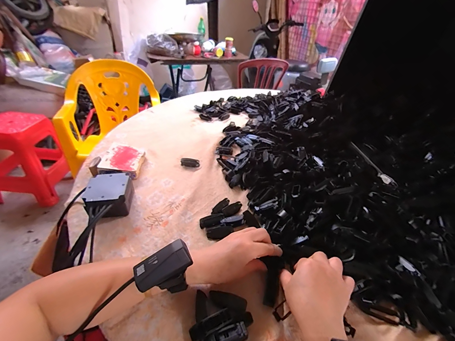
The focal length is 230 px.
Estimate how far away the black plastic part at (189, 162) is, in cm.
60.1
